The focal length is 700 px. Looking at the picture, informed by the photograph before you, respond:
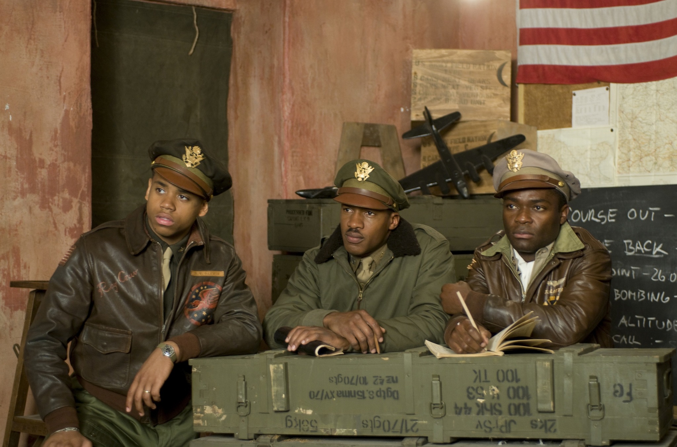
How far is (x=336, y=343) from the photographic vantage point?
2.72 meters

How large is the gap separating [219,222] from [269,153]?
0.71m

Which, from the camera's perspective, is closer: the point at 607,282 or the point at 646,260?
the point at 607,282

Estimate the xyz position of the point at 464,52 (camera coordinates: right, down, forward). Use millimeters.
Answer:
(1010, -1375, 5637)

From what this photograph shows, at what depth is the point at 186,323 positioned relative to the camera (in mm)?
3104

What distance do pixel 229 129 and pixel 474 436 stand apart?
155 inches

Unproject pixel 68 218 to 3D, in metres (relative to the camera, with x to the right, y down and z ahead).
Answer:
(-1.73, -0.03, 4.51)

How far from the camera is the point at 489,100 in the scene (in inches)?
220

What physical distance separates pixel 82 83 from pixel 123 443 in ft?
8.29

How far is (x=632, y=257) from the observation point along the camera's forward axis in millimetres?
4691

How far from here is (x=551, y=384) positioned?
2.33m

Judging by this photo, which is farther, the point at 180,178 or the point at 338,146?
the point at 338,146

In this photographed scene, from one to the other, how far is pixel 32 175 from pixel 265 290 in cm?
213

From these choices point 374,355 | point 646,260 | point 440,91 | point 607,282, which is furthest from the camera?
point 440,91

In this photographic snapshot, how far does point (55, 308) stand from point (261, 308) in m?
2.96

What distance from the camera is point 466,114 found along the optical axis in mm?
5602

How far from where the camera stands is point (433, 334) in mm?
3080

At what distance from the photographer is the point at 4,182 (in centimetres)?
430

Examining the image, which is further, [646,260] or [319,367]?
[646,260]

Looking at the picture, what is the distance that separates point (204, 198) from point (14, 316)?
6.32 ft

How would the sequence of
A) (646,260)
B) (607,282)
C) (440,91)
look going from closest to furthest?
(607,282) → (646,260) → (440,91)

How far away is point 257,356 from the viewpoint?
103 inches

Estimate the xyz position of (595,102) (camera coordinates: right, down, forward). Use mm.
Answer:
(1875, -881, 5125)
